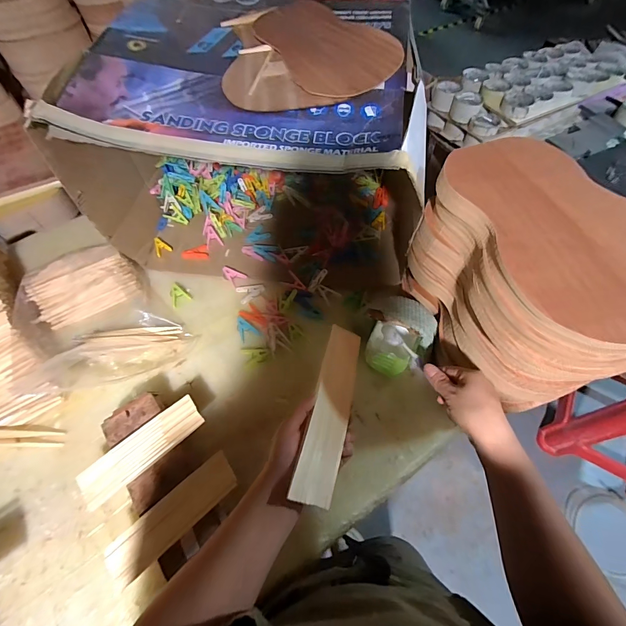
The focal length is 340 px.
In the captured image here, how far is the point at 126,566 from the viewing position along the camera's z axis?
430mm

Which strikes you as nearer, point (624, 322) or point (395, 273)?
point (624, 322)

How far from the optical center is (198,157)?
467 mm

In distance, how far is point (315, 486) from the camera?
375mm

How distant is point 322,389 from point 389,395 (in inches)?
7.92

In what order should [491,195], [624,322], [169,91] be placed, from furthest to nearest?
[169,91]
[491,195]
[624,322]

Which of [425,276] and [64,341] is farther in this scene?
[64,341]

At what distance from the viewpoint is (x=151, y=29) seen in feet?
1.864

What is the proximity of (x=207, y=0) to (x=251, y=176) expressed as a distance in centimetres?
32.5

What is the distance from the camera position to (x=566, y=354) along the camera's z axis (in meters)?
0.357

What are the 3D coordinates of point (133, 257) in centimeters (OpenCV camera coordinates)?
(-37.8, -11.8, 71.2)

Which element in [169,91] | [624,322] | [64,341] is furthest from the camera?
[64,341]

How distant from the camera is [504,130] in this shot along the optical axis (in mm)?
989

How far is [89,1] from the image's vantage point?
2.873ft

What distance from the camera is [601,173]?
950 mm

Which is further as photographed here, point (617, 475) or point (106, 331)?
point (617, 475)

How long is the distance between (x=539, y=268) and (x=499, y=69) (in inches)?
40.73

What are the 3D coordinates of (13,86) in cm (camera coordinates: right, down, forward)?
(-84.0, -63.6, 93.2)

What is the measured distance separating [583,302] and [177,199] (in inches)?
30.47

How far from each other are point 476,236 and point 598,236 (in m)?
0.133

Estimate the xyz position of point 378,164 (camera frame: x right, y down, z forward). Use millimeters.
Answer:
(86, -197, 440)

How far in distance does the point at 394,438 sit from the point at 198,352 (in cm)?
38.0

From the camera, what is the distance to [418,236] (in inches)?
20.95
